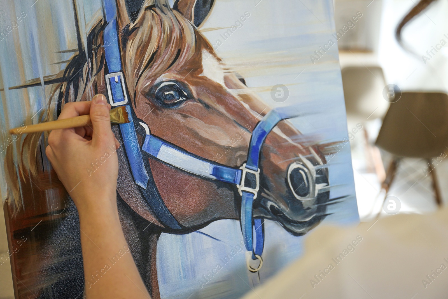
- From where this photo was taken, how far away is the blurred chair located at x=366, y=106 in m? Return JSON.
- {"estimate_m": 2.07}
